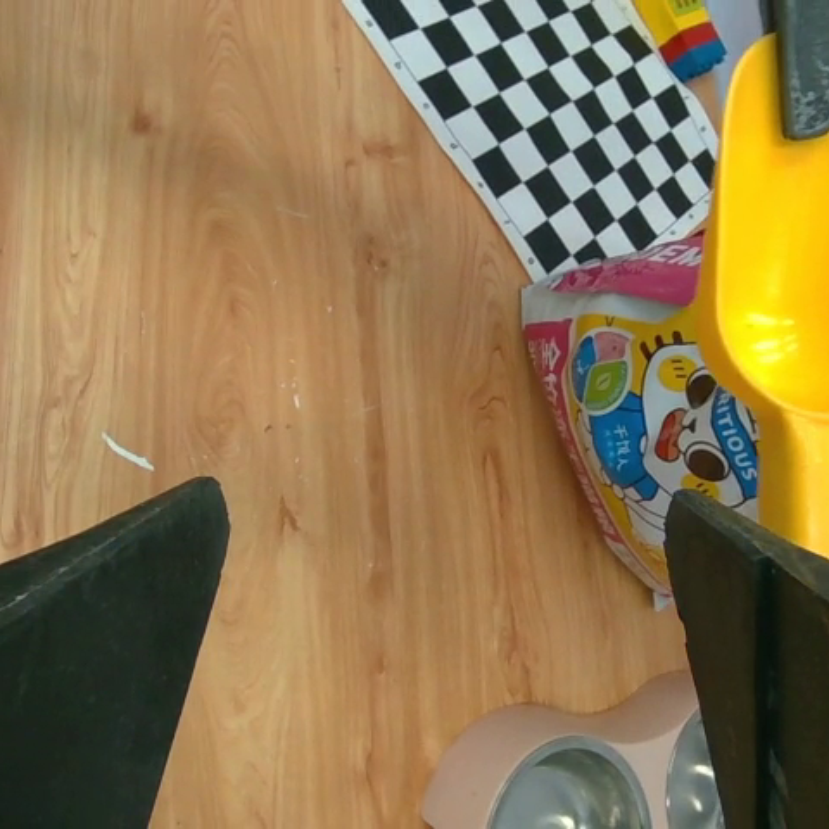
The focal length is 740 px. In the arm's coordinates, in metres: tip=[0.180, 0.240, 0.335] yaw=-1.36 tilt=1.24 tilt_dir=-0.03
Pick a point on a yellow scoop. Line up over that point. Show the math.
Yellow scoop: pixel (798, 306)
Where the gripper would land: (136, 582)
Gap right in the image ≈ 0.123 m
Gap up in the image ≈ 0.070 m
Image right, in the arm's axes = (cos(yaw), sin(yaw)) = (cos(-1.36), sin(-1.36)) = (0.209, -0.978)
Image up, in the arm's axes = (-sin(yaw), cos(yaw)) = (0.978, 0.209)
Move = gap right × image right + gap up × image up = 0.123 × (0.209, -0.978) + 0.070 × (0.978, 0.209) = (0.094, -0.106) m
Target = tip + move = (0.180, 0.240) + (0.094, -0.106) = (0.274, 0.134) m
Distance to move = √(0.094² + (-0.106)²) = 0.142 m
Already lined up (within 0.02 m)? 0.142 ≥ 0.02, so no
